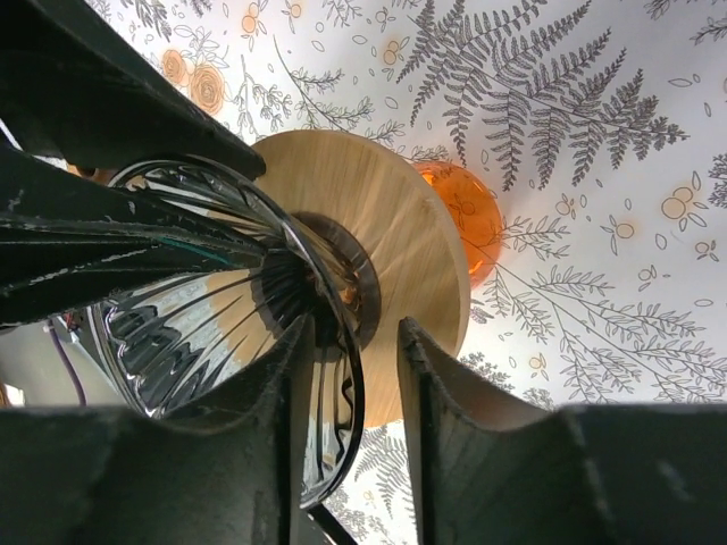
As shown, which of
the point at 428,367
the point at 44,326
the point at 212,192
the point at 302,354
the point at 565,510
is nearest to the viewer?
the point at 565,510

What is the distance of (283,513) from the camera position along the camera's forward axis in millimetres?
91

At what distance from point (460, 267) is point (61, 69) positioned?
128 mm

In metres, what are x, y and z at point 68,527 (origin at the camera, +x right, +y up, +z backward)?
(-0.020, -0.017, -0.030)

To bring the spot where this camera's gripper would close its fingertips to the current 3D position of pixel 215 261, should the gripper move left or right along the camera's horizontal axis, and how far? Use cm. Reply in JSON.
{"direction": "left", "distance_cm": 4.4}

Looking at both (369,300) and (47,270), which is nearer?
(47,270)

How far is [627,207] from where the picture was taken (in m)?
0.236

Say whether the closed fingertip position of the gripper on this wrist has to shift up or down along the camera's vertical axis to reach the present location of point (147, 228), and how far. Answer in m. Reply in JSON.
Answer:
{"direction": "up", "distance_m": 0.029}

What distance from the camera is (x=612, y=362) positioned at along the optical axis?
0.855ft

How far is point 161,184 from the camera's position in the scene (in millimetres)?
144

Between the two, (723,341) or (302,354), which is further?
(723,341)

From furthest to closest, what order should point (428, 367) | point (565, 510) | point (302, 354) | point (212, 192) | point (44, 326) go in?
point (44, 326) > point (212, 192) > point (302, 354) > point (428, 367) > point (565, 510)

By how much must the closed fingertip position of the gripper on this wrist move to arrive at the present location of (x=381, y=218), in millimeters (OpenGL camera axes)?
(9, 36, -1)

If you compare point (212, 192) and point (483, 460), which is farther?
point (212, 192)

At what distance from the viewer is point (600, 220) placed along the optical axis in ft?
0.801

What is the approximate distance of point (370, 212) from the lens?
15.2 cm

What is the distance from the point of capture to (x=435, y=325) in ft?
0.501

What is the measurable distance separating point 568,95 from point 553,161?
0.035 meters

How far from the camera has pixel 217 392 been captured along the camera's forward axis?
86 millimetres

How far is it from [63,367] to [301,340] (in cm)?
63.1

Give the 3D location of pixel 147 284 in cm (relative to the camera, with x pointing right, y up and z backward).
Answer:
(-6.8, -0.3, -14.1)

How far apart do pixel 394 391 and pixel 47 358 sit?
0.646m

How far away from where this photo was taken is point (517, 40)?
9.44 inches

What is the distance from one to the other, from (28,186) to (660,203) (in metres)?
0.263

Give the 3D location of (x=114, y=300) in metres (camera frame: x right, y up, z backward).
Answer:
(-0.089, -0.009, -0.158)

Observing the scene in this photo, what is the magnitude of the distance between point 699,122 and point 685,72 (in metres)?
0.025

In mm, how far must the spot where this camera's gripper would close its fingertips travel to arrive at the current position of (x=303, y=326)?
22
